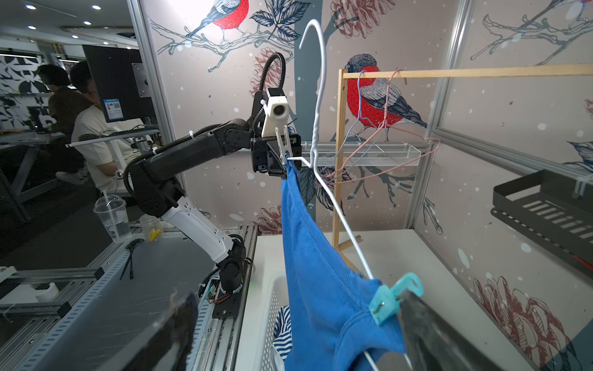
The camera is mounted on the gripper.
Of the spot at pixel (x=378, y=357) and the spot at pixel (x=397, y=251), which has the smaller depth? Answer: spot at pixel (x=378, y=357)
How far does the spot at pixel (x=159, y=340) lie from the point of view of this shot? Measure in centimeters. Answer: 7.1
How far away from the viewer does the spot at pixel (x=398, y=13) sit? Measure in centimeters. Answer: 68.4
